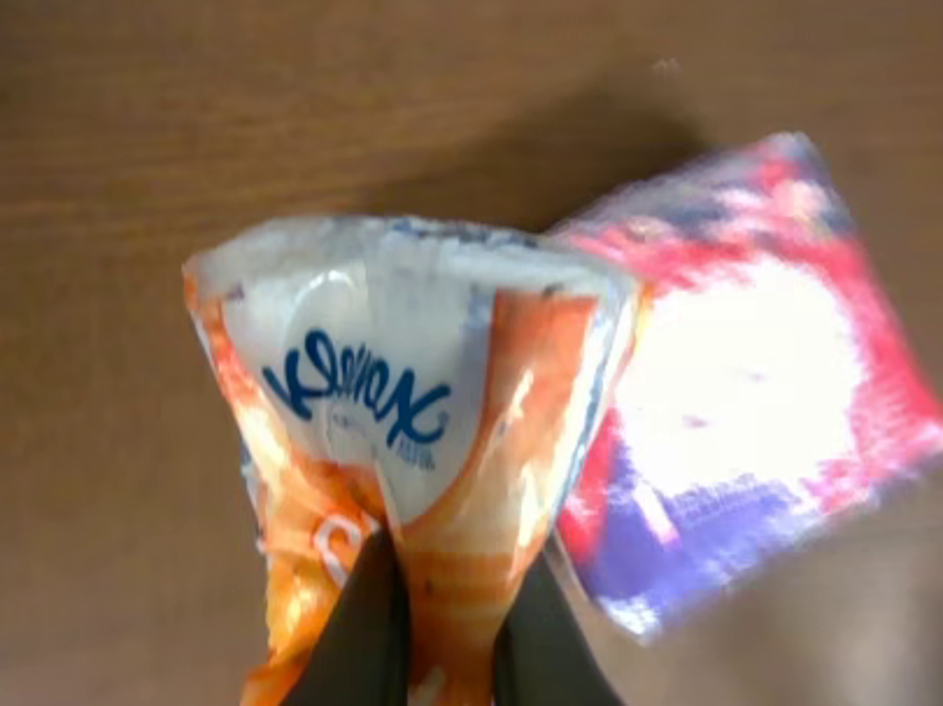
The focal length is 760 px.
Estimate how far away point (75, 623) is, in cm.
26.2
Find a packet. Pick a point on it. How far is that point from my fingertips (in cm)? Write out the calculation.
Where the fingertips would meet: pixel (454, 569), depth ≈ 9.5 cm
Packet: pixel (776, 418), depth ≈ 24.7 cm
Forward = object depth − fingertip depth = 24.7 − 9.5 = 15.2 cm
Right of the fingertips ≈ 10.4 cm
Down from the fingertips ≈ 0.5 cm
Total distance = √(forward² + right² + down²) = √(15.2² + 10.4² + 0.5²) = 18.4 cm
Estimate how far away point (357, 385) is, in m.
0.081
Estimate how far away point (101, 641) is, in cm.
26.3
